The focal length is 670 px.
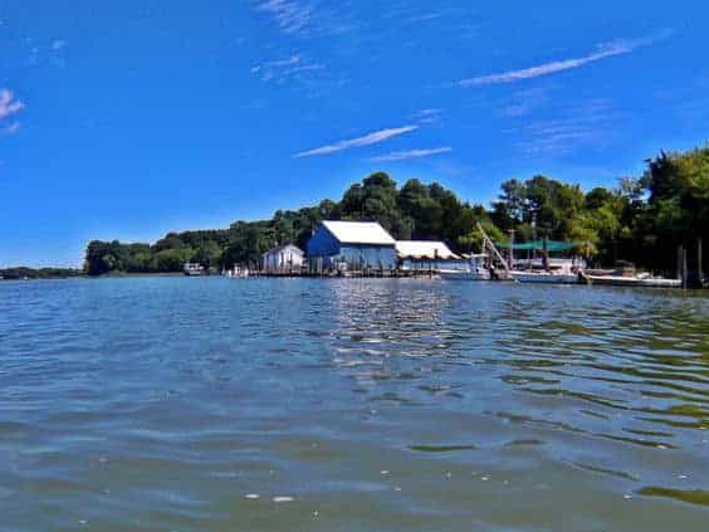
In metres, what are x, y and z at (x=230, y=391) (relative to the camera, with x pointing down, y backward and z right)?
(1.82, -9.40, -1.78)

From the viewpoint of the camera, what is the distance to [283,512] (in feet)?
16.0

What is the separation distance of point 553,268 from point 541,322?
5017 centimetres

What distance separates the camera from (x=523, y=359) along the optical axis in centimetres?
1258

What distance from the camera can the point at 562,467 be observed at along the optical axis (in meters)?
5.89

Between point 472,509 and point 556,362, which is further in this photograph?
point 556,362

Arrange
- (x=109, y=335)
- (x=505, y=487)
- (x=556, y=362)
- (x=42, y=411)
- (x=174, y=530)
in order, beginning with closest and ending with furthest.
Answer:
(x=174, y=530) → (x=505, y=487) → (x=42, y=411) → (x=556, y=362) → (x=109, y=335)

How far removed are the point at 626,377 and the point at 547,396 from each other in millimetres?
2322

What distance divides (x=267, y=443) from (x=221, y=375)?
4399 millimetres

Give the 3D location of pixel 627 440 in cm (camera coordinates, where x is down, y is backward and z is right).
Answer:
(180, -678, 278)

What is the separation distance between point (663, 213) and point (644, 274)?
16.6 feet

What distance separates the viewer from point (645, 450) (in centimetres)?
643

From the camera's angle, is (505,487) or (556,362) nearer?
(505,487)

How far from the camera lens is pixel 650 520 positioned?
4744 mm

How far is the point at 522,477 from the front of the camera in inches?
221

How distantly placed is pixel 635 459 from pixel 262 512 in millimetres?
3530

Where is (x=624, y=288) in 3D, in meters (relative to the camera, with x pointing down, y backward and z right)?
(1.78, -47.93, 18.96)

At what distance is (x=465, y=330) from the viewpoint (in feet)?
60.7

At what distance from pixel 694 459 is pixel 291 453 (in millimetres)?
3772

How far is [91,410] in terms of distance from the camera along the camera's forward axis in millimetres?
8326

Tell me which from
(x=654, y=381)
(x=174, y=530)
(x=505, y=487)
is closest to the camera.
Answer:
(x=174, y=530)

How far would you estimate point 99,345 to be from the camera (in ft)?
51.7

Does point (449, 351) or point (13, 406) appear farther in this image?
point (449, 351)
